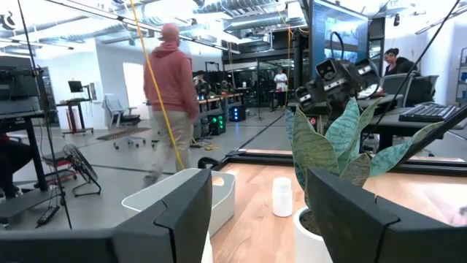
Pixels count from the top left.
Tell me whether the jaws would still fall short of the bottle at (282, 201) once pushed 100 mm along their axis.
yes

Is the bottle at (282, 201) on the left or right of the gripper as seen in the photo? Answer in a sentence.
Pretty sure it's right.

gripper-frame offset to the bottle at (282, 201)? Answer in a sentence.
It's 85 mm right, 237 mm down and 307 mm forward.

